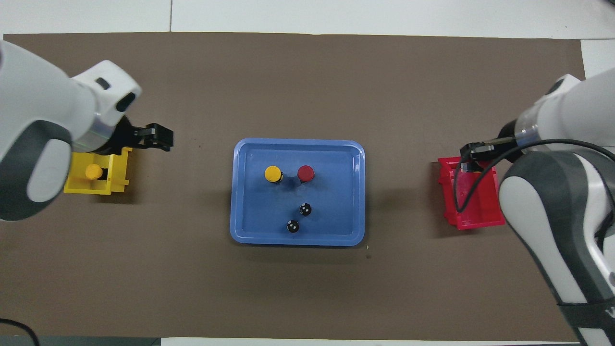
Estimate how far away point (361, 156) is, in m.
0.842
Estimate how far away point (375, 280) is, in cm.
82.4
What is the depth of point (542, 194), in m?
0.324
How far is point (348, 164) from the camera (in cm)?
85.6
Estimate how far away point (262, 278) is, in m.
0.827
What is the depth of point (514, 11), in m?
0.914
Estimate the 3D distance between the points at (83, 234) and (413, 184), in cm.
85.7
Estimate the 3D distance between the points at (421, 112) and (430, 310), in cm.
50.5
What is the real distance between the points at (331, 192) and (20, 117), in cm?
63.8
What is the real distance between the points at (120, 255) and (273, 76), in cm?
60.9
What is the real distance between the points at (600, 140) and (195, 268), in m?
0.813
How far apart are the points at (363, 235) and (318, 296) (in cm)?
18.9
